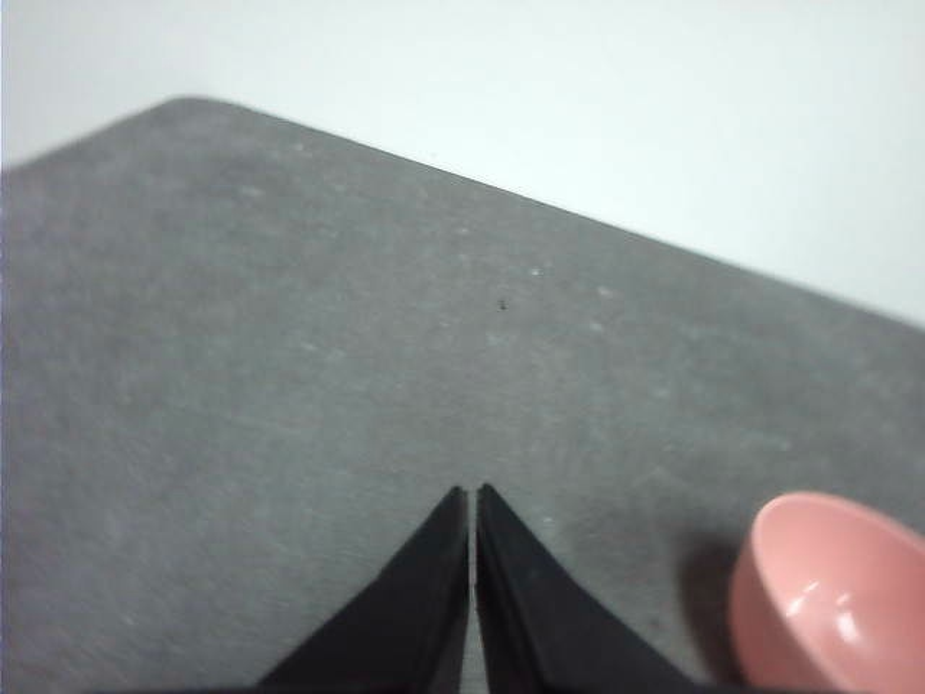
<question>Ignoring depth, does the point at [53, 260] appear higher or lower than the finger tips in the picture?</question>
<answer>Higher</answer>
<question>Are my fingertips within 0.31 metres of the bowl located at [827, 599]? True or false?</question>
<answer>True</answer>
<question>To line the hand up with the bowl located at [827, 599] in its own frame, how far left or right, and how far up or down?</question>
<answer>Right by 0.158 metres; down by 0.139 metres</answer>
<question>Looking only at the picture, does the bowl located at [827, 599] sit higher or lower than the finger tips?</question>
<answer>Lower</answer>
